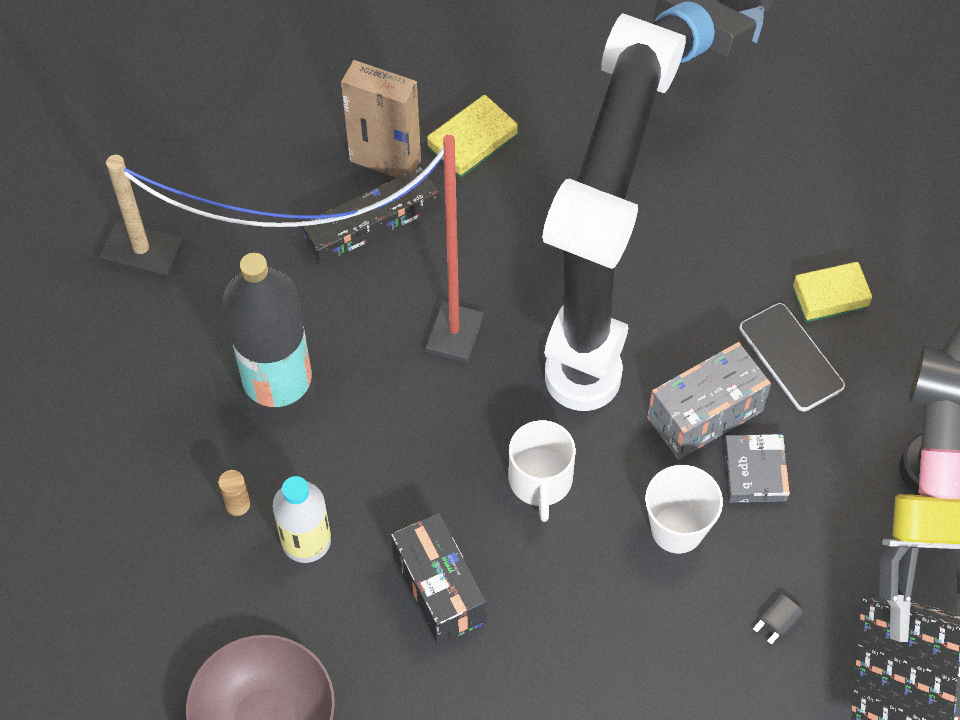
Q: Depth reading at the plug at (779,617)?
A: approximately 7.3 feet
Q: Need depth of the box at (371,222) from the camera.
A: approximately 8.1 feet
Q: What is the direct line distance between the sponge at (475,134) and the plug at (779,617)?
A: approximately 2.6 feet
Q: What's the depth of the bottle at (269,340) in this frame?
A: approximately 7.2 feet
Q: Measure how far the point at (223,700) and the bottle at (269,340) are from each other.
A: approximately 1.4 feet
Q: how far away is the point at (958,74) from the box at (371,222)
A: approximately 2.8 feet
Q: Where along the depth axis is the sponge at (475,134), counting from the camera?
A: approximately 8.4 feet
